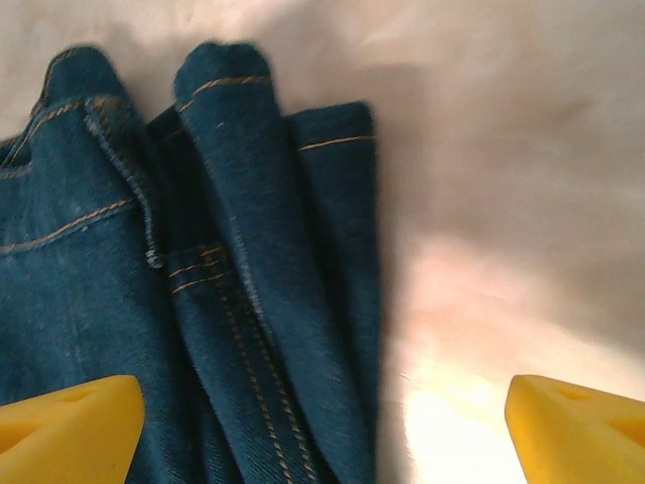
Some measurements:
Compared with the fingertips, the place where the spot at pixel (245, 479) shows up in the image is lower.
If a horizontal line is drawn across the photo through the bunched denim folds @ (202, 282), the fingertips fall below it.
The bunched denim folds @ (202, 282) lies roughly 76 mm from the fingertips.
